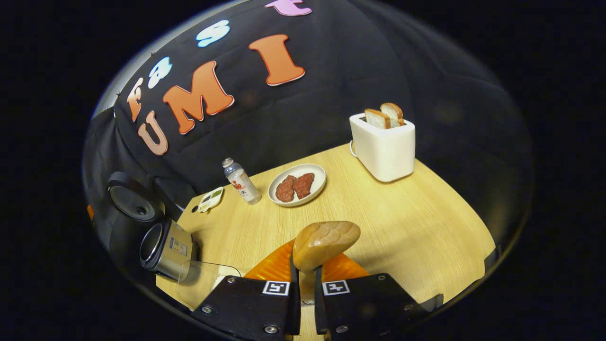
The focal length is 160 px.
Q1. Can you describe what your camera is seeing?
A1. My gripper is holding a brown, bread-like item over a light wooden table with a white toaster holding bread, a plate of reddish-brown food, a bottle and a metal bin-like container, in front of a dark backdrop with colorful letters.

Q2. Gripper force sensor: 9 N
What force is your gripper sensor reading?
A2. 9 N.

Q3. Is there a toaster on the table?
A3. Yes, a white one.

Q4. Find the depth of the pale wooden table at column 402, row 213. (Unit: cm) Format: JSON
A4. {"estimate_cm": 27.3}

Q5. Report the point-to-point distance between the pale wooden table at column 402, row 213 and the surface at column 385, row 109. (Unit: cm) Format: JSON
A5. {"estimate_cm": 29.3}

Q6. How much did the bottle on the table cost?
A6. I can't tell from the photo.

